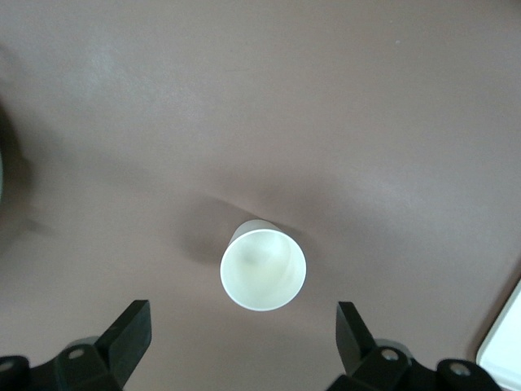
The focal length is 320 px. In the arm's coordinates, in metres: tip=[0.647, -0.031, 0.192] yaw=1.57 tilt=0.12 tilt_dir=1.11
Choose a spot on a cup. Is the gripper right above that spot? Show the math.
Cup: pixel (263, 264)
Where the gripper would land: (235, 232)
Offset right in the picture ≈ 0.030 m
Offset up in the picture ≈ -0.040 m
Picture right, in the arm's axes = (cos(yaw), sin(yaw)) = (cos(1.57), sin(1.57)) = (0.001, 1.000)
Picture up, in the arm's axes = (-sin(yaw), cos(yaw)) = (-1.000, 0.001)
Move = offset right × picture right + offset up × picture up = 0.030 × (0.001, 1.000) + (-0.040) × (-1.000, 0.001) = (0.040, 0.030) m
Target = tip + move = (0.647, -0.031) + (0.040, 0.030) = (0.687, -0.001) m
Distance to move = √(0.040² + 0.030²) = 0.050 m
Lined up (within 0.02 m)? 0.050 ≥ 0.02, so no
